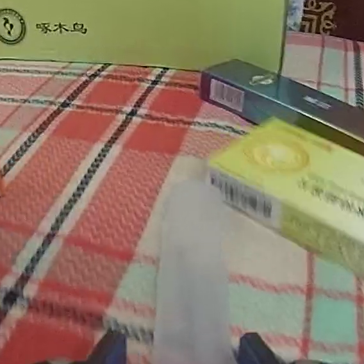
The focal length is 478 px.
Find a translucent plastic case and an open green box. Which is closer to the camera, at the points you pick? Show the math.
Translucent plastic case: at (192, 297), depth ~ 17.4 cm
Open green box: at (128, 9), depth ~ 34.0 cm
Compare the depths: 17.4 < 34.0
Answer: translucent plastic case
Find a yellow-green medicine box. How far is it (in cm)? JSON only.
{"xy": [333, 202], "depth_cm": 21.4}
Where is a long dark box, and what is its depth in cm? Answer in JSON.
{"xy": [300, 106], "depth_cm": 28.4}
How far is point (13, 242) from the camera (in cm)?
21.7
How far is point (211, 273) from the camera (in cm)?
18.9
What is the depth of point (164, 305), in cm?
17.1
